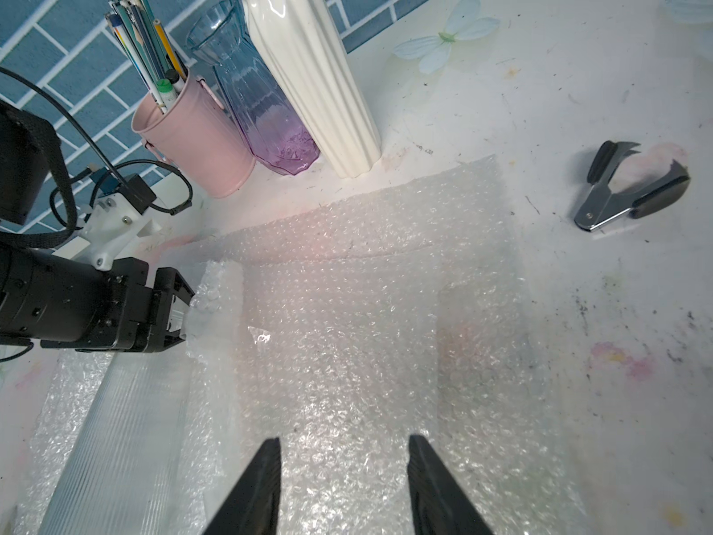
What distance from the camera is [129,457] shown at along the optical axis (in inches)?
11.38

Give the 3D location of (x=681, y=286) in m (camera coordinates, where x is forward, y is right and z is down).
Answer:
(0.190, 0.189, 0.011)

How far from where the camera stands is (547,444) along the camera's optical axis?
0.178 m

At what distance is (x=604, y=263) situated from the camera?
0.210m

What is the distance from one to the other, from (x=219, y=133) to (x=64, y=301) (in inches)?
9.69

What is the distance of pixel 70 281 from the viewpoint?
19.4 centimetres

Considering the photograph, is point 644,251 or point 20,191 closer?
point 20,191

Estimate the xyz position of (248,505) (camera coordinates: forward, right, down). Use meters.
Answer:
(0.064, -0.024, 0.049)

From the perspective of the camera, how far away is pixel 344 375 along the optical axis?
0.239 meters

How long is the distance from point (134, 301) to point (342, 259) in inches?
6.89

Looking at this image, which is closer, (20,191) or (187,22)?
(20,191)

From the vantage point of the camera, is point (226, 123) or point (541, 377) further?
point (226, 123)

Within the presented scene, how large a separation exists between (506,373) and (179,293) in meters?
0.261

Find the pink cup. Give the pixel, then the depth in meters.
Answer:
(190, 143), 0.343 meters

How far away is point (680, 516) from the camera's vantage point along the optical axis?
0.496ft

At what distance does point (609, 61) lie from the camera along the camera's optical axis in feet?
0.900

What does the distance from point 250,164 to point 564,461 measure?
1.388 ft

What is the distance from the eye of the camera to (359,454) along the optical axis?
0.211m
